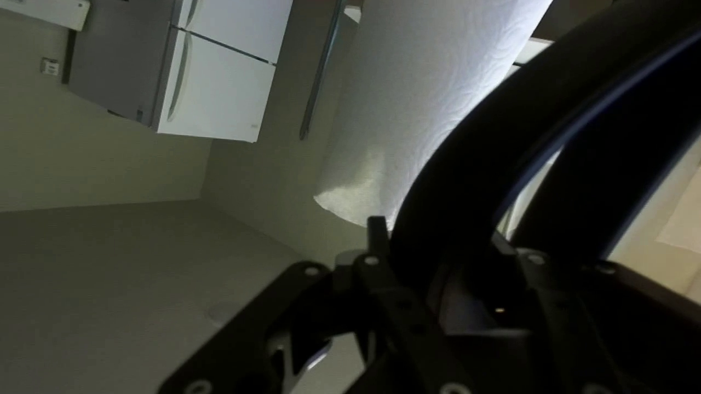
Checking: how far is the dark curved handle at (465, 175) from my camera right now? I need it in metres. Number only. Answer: 0.121
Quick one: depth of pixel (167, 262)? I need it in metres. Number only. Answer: 2.156
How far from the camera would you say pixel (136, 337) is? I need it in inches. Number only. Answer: 61.6
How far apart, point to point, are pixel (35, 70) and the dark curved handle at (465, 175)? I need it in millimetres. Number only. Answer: 2529
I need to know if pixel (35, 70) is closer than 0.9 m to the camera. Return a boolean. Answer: False
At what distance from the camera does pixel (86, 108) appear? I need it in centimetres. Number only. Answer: 223.5
